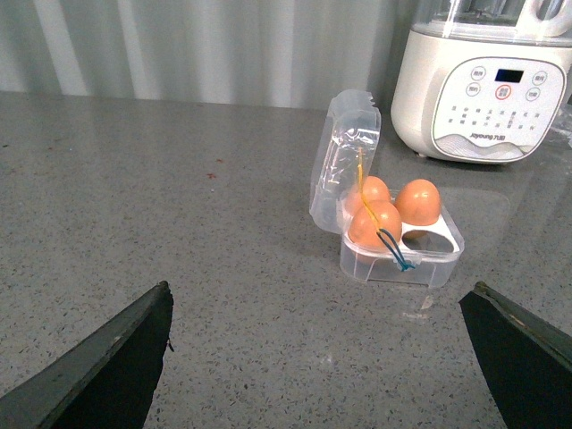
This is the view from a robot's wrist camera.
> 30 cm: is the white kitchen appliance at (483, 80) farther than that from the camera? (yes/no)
Yes
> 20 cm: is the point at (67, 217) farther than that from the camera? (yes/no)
Yes
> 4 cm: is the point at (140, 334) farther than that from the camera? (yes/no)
Yes
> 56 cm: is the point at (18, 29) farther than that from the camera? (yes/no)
Yes
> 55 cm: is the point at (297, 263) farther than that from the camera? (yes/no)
No
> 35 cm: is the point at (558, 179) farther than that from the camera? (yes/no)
Yes
